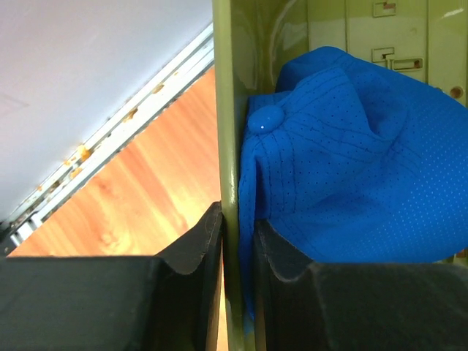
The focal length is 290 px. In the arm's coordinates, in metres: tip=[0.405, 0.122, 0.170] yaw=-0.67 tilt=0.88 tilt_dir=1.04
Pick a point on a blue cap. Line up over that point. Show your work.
Blue cap: pixel (355, 156)
Going straight down, the gripper lands at: (237, 213)
Offset right in the picture ≈ 0.062 m
Offset up in the picture ≈ 0.031 m
Picture right, in the arm's axes = (cos(yaw), sin(yaw)) = (cos(-0.67), sin(-0.67)) = (0.784, -0.621)
Picture up, in the arm's axes = (-sin(yaw), cos(yaw)) = (0.621, 0.784)
Move = offset right × picture right + offset up × picture up = 0.062 × (0.784, -0.621) + 0.031 × (0.621, 0.784) = (0.068, -0.014) m
Goal = tip + move = (0.405, 0.122) + (0.068, -0.014) = (0.473, 0.108) m
Distance to move = √(0.068² + (-0.014)²) = 0.069 m
Lined up to begin with (within 0.02 m)? 0.069 ≥ 0.02, so no
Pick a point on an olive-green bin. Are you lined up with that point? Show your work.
Olive-green bin: pixel (414, 38)
Going straight down, the gripper lands at: (237, 213)
Offset right in the picture ≈ 0.129 m
Offset up in the picture ≈ 0.139 m
Picture right, in the arm's axes = (cos(yaw), sin(yaw)) = (cos(-0.67), sin(-0.67)) = (0.784, -0.621)
Picture up, in the arm's axes = (-sin(yaw), cos(yaw)) = (0.621, 0.784)
Move = offset right × picture right + offset up × picture up = 0.129 × (0.784, -0.621) + 0.139 × (0.621, 0.784) = (0.187, 0.029) m
Goal = tip + move = (0.405, 0.122) + (0.187, 0.029) = (0.592, 0.151) m
Distance to move = √(0.187² + 0.029²) = 0.189 m
Lined up (within 0.02 m)? 0.189 ≥ 0.02, so no
